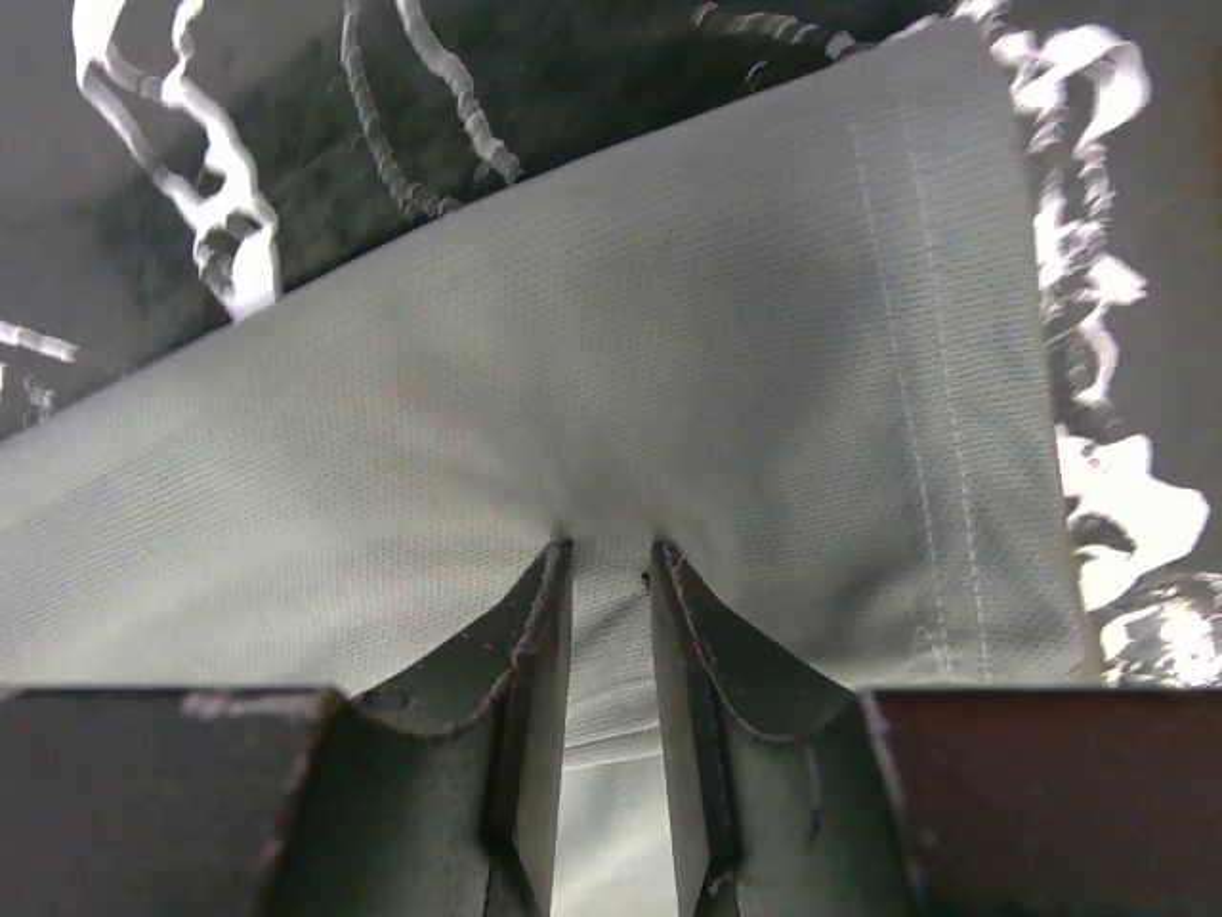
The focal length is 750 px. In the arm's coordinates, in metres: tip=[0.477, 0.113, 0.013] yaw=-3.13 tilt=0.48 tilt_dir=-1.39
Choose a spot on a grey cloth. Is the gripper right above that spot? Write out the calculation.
Grey cloth: pixel (745, 335)
Going straight down, the gripper lands at: (609, 564)
Offset right in the image ≈ 0.024 m
Offset up in the image ≈ 0.047 m
Image right, in the arm's axes = (cos(yaw), sin(yaw)) = (cos(-3.13), sin(-3.13)) = (-1.000, -0.012)
Image up, in the arm's axes = (-sin(yaw), cos(yaw)) = (0.012, -1.000)
Move = offset right · image right + offset up · image up = 0.024 · (-1.000, -0.012) + 0.047 · (0.012, -1.000) = (-0.023, -0.047) m
Goal = tip + move = (0.477, 0.113) + (-0.023, -0.047) = (0.454, 0.066) m
Length of the move = √((-0.023)² + (-0.047)²) = 0.052 m
Lined up (within 0.02 m)? 0.052 ≥ 0.02, so no
